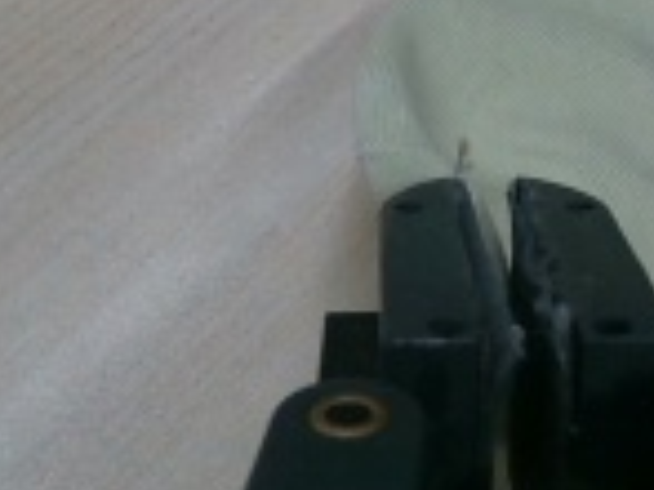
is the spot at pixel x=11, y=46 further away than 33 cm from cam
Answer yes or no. No.
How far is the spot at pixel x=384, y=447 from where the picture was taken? 6.2 cm.
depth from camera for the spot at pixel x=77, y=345 12.9 cm.
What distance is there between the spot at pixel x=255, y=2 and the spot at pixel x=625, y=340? 10.3 cm.
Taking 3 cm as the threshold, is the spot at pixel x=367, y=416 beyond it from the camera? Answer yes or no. Yes.
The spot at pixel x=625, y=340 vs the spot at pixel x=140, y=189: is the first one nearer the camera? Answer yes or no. Yes.
